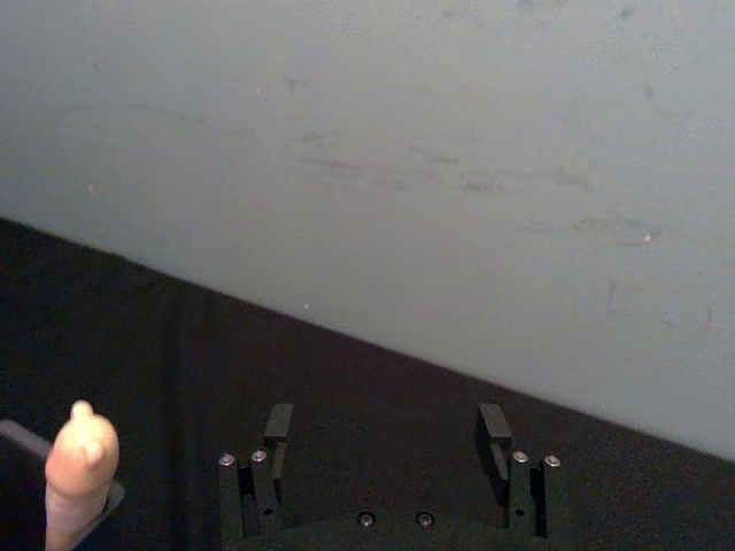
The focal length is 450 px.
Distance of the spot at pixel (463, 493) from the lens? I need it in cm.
29.7 cm.
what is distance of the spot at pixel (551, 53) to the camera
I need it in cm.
28.2 cm.
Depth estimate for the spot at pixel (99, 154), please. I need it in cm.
48.4 cm.
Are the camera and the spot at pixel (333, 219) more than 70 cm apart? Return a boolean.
False
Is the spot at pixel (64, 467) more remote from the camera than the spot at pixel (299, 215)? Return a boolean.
False
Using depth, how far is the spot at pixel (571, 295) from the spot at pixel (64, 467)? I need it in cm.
32.7 cm.
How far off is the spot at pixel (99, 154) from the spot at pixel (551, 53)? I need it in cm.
45.2 cm.
